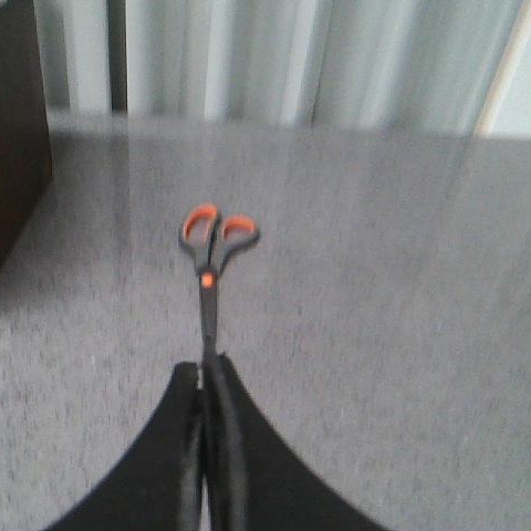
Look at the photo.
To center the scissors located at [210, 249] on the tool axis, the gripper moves 0.008 meters to the right and 0.106 meters down.
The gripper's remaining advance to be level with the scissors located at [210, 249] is 0.383 meters.
